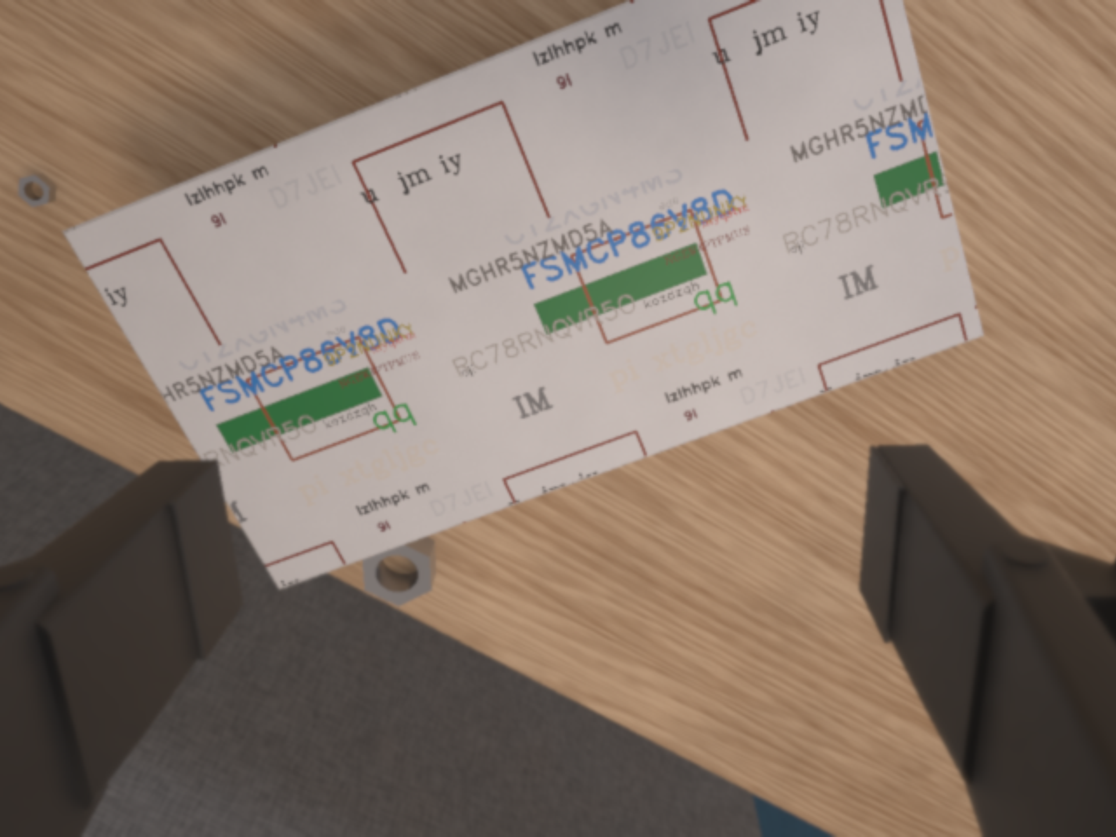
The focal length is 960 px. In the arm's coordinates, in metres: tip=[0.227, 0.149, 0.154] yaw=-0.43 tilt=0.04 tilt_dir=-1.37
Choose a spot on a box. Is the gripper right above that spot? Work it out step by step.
Box: pixel (543, 267)
Going straight down, the gripper lands at: (567, 283)
Offset right in the image ≈ -0.007 m
Offset up in the image ≈ 0.005 m
Image right, in the arm's axes = (cos(yaw), sin(yaw)) = (cos(-0.43), sin(-0.43)) = (0.909, -0.417)
Image up, in the arm's axes = (-sin(yaw), cos(yaw)) = (0.417, 0.909)
Move = offset right · image right + offset up · image up = -0.007 · (0.909, -0.417) + 0.005 · (0.417, 0.909) = (-0.004, 0.007) m
Goal = tip + move = (0.227, 0.149) + (-0.004, 0.007) = (0.223, 0.156) m
Length of the move = √((-0.004)² + 0.007²) = 0.008 m
Lined up (within 0.02 m)? 0.008 < 0.02, so yes
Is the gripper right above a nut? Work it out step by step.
Nut: pixel (401, 583)
Going straight down, the gripper lands at: (567, 283)
Offset right in the image ≈ -0.071 m
Offset up in the image ≈ -0.135 m
Image right, in the arm's axes = (cos(yaw), sin(yaw)) = (cos(-0.43), sin(-0.43)) = (0.909, -0.417)
Image up, in the arm's axes = (-sin(yaw), cos(yaw)) = (0.417, 0.909)
Move = offset right · image right + offset up · image up = -0.071 · (0.909, -0.417) + (-0.135) · (0.417, 0.909) = (-0.121, -0.093) m
Goal = tip + move = (0.227, 0.149) + (-0.121, -0.093) = (0.106, 0.056) m
Length of the move = √((-0.121)² + (-0.093)²) = 0.153 m
Lined up (within 0.02 m)? 0.153 ≥ 0.02, so no
